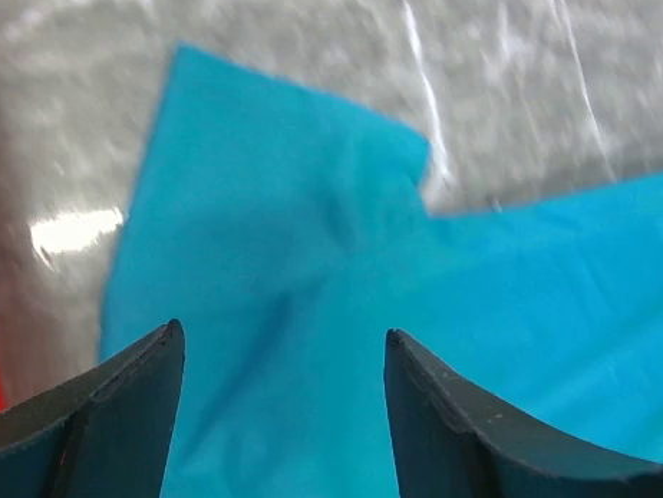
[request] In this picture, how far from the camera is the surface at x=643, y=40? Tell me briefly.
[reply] The surface at x=643, y=40 lies at roughly 14.9 inches from the camera.
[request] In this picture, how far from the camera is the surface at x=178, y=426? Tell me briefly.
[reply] The surface at x=178, y=426 lies at roughly 10.9 inches from the camera.
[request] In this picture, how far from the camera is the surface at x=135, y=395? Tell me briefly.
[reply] The surface at x=135, y=395 lies at roughly 4.2 inches from the camera.
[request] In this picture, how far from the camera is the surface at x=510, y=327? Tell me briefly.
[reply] The surface at x=510, y=327 lies at roughly 13.5 inches from the camera.
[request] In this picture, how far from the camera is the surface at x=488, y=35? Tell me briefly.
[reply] The surface at x=488, y=35 lies at roughly 13.3 inches from the camera.
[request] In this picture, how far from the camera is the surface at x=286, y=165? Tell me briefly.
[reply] The surface at x=286, y=165 lies at roughly 11.5 inches from the camera.
